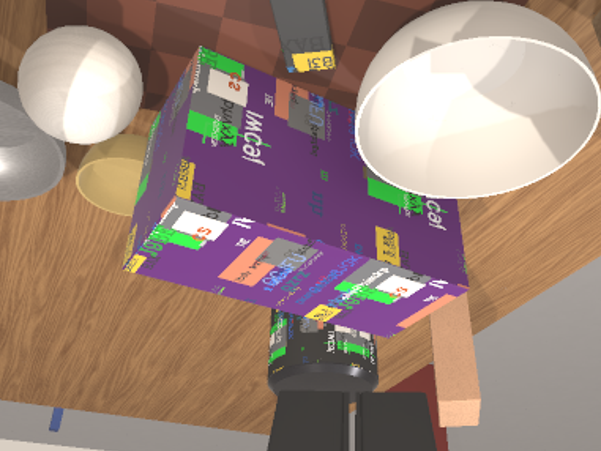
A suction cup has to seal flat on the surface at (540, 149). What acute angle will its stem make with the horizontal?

Approx. 12°.

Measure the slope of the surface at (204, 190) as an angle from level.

Approx. 90°.

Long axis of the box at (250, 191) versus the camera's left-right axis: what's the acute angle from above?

Approx. 29°.

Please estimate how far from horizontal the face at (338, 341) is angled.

Approx. 90°.

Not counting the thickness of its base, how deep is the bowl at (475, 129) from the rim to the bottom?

Approx. 0.049 meters.

